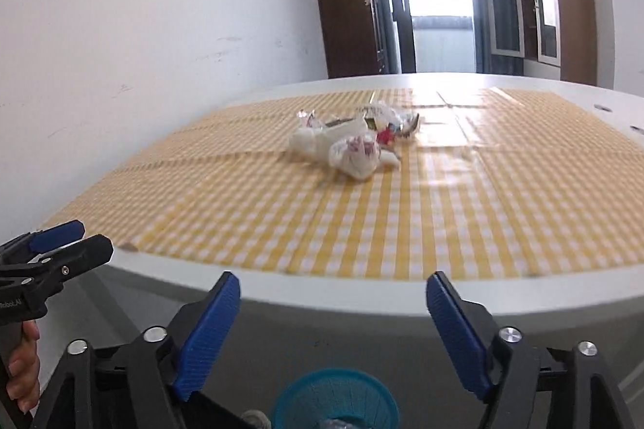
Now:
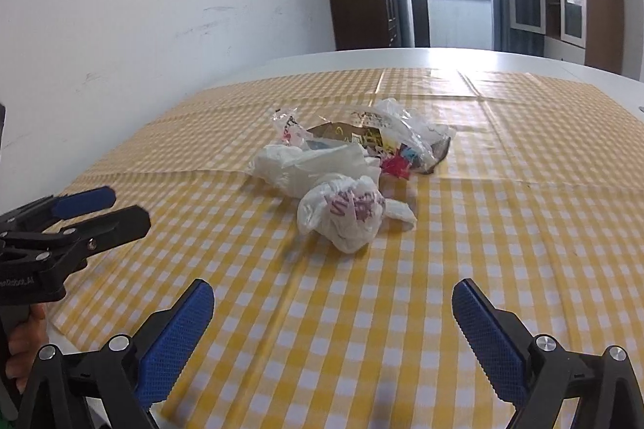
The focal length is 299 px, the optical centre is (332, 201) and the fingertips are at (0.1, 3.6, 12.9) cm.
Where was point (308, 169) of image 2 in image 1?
[331, 136]
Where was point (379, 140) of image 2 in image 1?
[374, 125]
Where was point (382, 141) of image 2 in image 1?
[375, 126]
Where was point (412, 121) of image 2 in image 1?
[396, 111]
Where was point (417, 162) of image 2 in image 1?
[399, 129]
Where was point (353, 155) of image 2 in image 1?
[360, 125]
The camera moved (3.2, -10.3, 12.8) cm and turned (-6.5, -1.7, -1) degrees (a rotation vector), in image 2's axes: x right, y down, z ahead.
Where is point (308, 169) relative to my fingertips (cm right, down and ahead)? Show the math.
Same point in image 1: (331, 136)
Lens distortion: small
With the camera's turn undone = (331, 136) rotated by (6.5, 1.7, 1) degrees = (341, 99)
Disparity in y = 99 - 169 = -70 px
Pixels from centre = 99 - 201 = -102 px
Depth = (focal length · move down - pixels from centre · move ahead) / disparity = (299 · (-10.3) - (-102) · 12.8) / (-70) = (-3079.7 - (-1305.6)) / (-70) = -1774.1 / (-70) = 25.3 cm
Right of the camera = (x - centre x) · depth / focal length = (308 - 332) · 25.3 / 299 = -2.0 cm
Down from the camera = (y - centre y) · depth / focal length = (169 - 201) · 25.3 / 299 = -2.7 cm
Offset = (right, down, depth) - fingertips = (-2.0, -2.7, 25.3) - (0.1, 3.6, 12.9) = (-2.1, -6.3, 12.4) cm
If I closed now, would that point be between the fingertips? no
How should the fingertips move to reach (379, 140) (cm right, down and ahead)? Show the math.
Same point in image 1: (374, 125)
Lens distortion: small
With the camera's turn undone = (374, 125) rotated by (6.5, 1.7, 1) degrees = (386, 88)
Disparity in y = 88 - 140 = -52 px
Pixels from centre = 88 - 201 = -113 px
Depth = (focal length · move down - pixels from centre · move ahead) / disparity = (299 · (-10.3) - (-113) · 12.8) / (-52) = (-3079.7 - (-1446.4)) / (-52) = -1633.3 / (-52) = 31.4 cm
Right of the camera ≈ 5.0 cm
Down from the camera ≈ -6.6 cm
Offset = (right, down, depth) - fingertips = (5.0, -6.6, 31.4) - (0.1, 3.6, 12.9) = (4.9, -10.2, 18.5) cm
If I closed now, would that point be between the fingertips? no
